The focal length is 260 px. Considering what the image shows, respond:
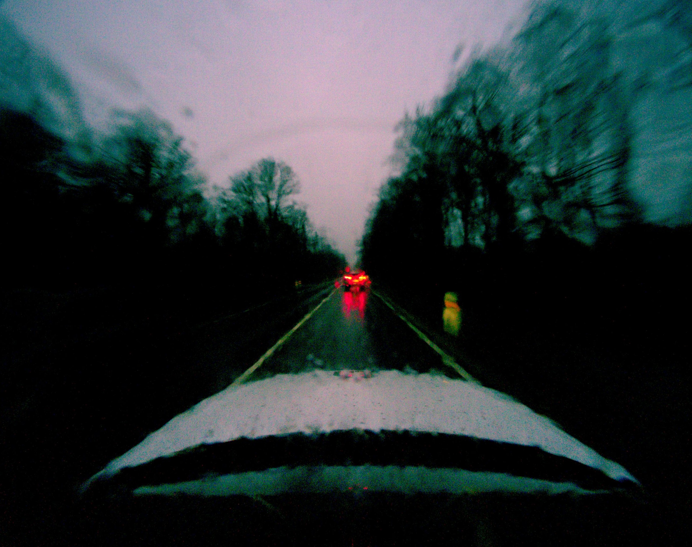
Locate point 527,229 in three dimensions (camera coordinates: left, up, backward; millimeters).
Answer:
(-10027, 2410, -14695)

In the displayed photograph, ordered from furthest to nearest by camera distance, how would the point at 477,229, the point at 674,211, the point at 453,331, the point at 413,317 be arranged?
the point at 477,229 > the point at 674,211 > the point at 413,317 > the point at 453,331

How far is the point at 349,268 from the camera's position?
22.5 meters

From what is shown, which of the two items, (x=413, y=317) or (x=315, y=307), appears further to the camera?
(x=315, y=307)

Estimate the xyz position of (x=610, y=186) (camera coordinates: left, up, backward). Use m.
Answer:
(-10.52, 3.40, -10.47)

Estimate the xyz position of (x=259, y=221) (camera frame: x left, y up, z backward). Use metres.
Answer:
(11.51, 6.34, -32.67)

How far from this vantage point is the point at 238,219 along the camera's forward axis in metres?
31.6

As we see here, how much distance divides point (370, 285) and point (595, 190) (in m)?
15.2

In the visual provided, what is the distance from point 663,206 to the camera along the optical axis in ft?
35.5

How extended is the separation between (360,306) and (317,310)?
38.1 feet

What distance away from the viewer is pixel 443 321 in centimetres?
782

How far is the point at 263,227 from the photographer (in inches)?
1266

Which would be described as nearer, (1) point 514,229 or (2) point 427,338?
(2) point 427,338

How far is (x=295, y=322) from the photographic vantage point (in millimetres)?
7999

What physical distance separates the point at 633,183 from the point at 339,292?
18.1 m

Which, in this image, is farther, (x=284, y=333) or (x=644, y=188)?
(x=644, y=188)

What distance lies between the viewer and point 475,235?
2742 centimetres

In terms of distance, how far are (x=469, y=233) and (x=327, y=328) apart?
68.1 feet

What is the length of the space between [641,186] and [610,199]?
929 mm

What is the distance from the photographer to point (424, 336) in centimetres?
633

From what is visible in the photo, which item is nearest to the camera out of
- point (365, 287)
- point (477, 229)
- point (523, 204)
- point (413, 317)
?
point (413, 317)

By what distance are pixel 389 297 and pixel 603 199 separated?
10894mm

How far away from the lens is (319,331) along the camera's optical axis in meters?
6.94
